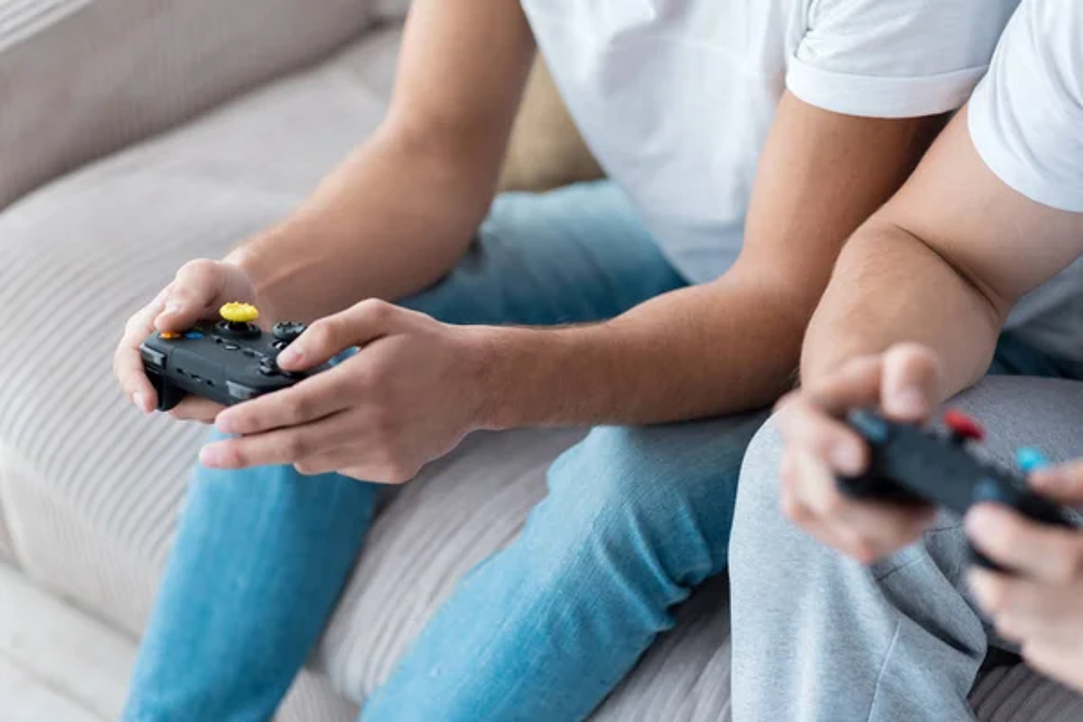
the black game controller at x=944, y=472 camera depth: 4.0 feet
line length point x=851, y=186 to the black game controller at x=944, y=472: 1.7 feet
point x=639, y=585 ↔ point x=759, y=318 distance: 0.8 feet
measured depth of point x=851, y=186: 5.5 feet
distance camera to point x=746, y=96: 5.9 feet
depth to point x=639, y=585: 5.3 feet
